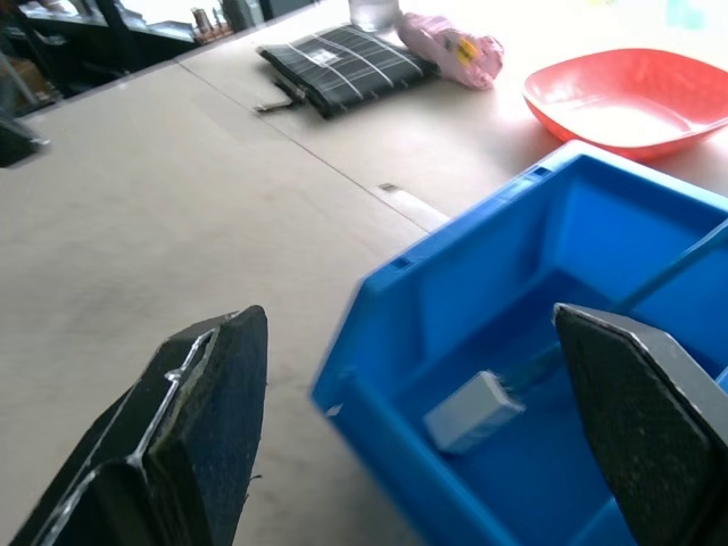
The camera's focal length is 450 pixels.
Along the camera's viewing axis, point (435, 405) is 218 mm out.
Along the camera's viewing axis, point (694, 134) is 324 mm out.
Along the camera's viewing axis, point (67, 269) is 373 mm out.
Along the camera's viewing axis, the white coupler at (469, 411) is 197 mm out.
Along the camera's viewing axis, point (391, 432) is 157 mm out.
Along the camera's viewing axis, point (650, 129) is 391 mm out.
